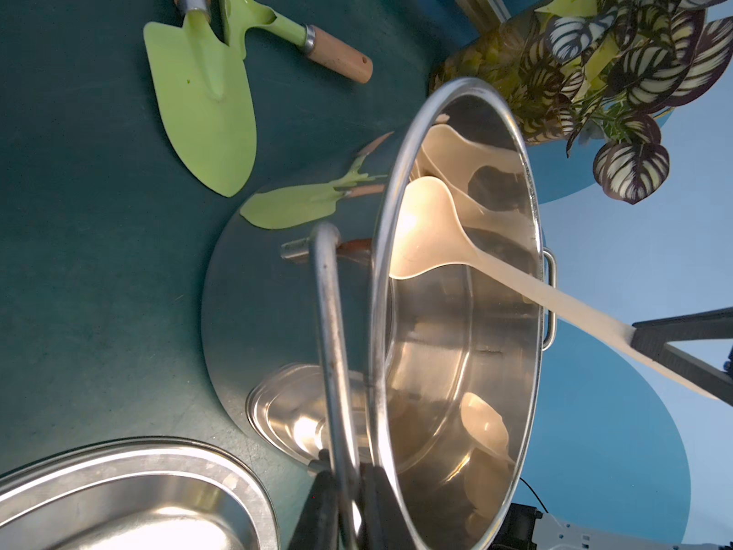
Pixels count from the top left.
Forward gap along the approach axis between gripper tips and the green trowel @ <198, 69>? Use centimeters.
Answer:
Around 18.7 cm forward.
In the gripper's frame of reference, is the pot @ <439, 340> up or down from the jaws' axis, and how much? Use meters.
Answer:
The TCP, moving up or down in the end effector's frame to center on the pot @ <439, 340>, needs to go 0.107 m down.
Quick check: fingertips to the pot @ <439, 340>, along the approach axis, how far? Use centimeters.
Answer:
Something like 20.2 cm.
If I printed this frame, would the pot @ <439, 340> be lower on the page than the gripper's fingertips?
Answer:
No.
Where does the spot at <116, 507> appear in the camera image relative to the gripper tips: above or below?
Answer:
The spot at <116, 507> appears below the gripper tips in the camera image.
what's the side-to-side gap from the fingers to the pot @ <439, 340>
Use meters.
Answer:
0.089 m to the right to line up with the pot @ <439, 340>.
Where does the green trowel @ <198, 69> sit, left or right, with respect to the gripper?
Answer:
left
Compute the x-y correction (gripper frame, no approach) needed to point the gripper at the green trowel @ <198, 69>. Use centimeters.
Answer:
In the tool frame, pointing the fingers straight at the green trowel @ <198, 69> calls for a shift of 10.6 cm to the left and 11.6 cm up.
